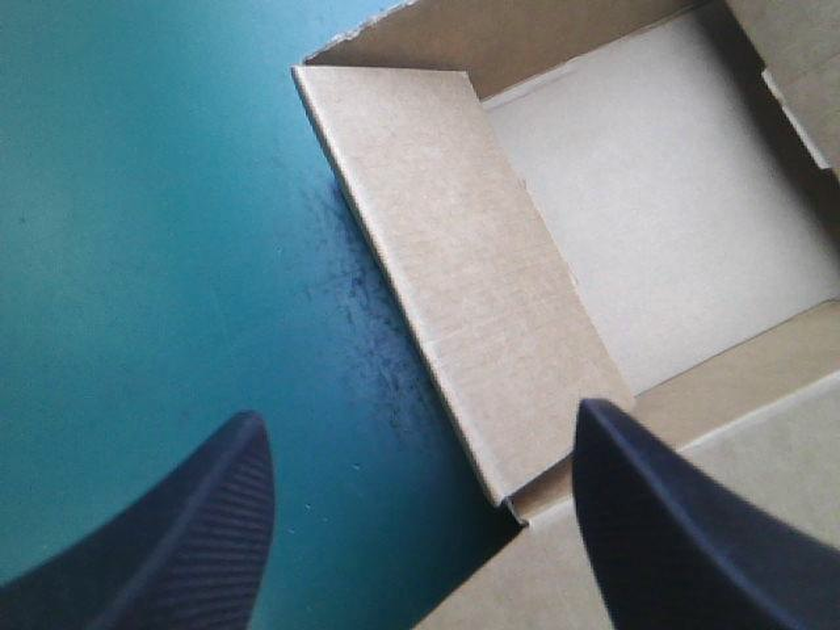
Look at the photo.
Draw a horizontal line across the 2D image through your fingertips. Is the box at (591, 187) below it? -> No.
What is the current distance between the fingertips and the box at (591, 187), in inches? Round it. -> Around 10 in.
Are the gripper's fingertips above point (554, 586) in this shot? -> Yes.
